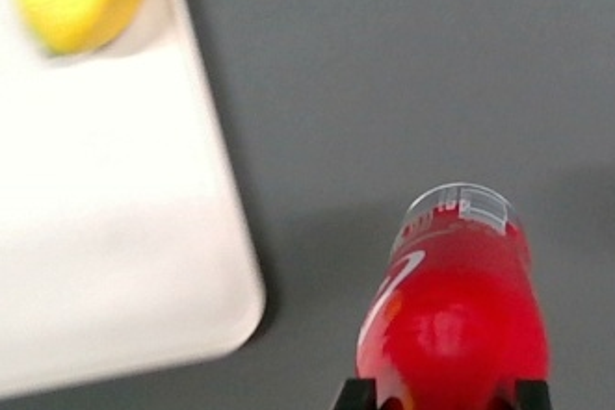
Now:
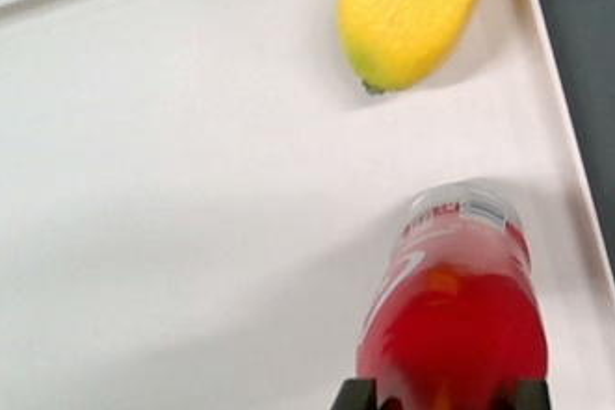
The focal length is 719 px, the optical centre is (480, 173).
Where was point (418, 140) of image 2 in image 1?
[103, 94]
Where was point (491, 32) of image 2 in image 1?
[157, 21]
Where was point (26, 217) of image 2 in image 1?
out of view
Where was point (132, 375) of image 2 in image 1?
out of view
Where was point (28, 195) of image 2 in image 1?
out of view
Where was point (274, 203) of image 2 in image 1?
out of view
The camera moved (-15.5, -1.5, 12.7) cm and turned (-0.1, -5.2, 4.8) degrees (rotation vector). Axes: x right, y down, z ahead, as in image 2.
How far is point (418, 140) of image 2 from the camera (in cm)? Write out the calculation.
In image 1: (103, 94)
Lens distortion: small
Without the rotation = (103, 94) rotated by (0.1, 5.2, -4.8) degrees = (177, 124)
Parallax in x = 177 - 418 = -241 px
Pixels from centre = 177 - 480 = -303 px
Depth = (focal length * move right - pixels from centre * move ahead) / parallax = (719 * (-15.5) - (-303) * 12.7) / (-241) = (-11144.5 - (-3848.1)) / (-241) = -7296.4 / (-241) = 30.3 cm
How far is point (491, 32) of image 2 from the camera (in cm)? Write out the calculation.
In image 1: (157, 21)
Lens distortion: small
Without the rotation = (157, 21) rotated by (0.1, 5.2, -4.8) degrees = (221, 49)
Parallax in x = 221 - 491 = -270 px
Pixels from centre = 221 - 480 = -259 px
Depth = (focal length * move right - pixels from centre * move ahead) / parallax = (719 * (-15.5) - (-259) * 12.7) / (-270) = (-11144.5 - (-3289.3)) / (-270) = -7855.2 / (-270) = 29.1 cm
